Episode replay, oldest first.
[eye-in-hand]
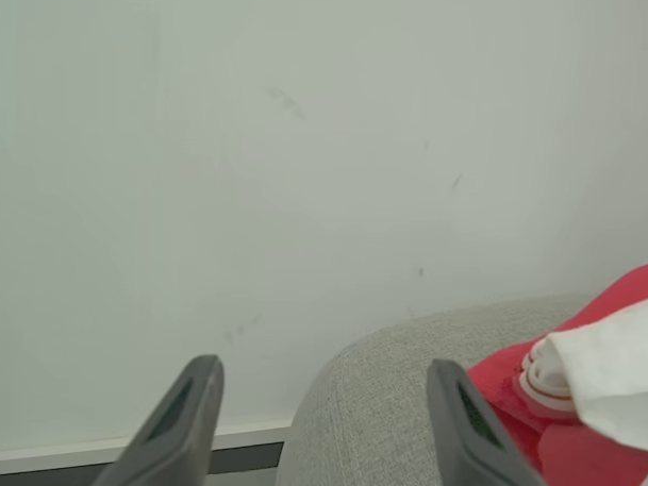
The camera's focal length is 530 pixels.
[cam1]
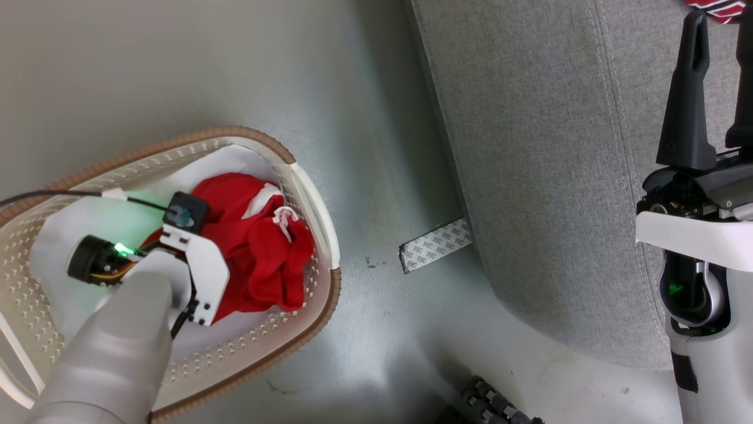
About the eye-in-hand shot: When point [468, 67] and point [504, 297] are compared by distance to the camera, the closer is point [468, 67].
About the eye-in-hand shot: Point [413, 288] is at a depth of 55.3 cm.
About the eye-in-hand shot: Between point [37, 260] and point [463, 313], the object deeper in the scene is point [37, 260].
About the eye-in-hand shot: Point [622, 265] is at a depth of 57.6 cm.
